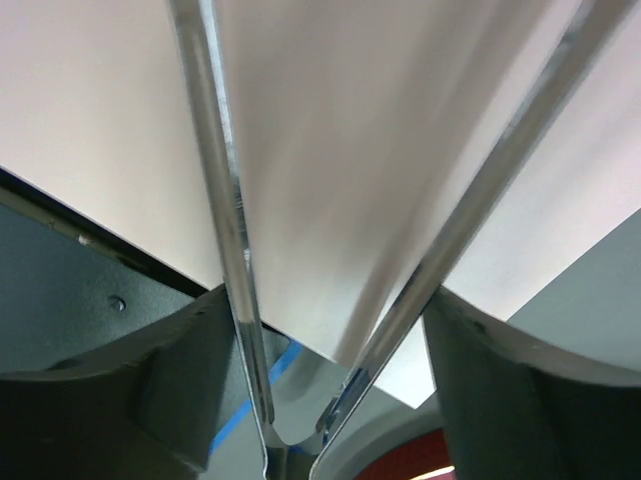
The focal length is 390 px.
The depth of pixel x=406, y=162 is 124 mm.
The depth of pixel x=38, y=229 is 151 mm.
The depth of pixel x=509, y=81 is 111 mm.
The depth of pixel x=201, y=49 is 107 mm.
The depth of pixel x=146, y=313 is 169 mm.
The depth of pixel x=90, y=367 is 69 mm.
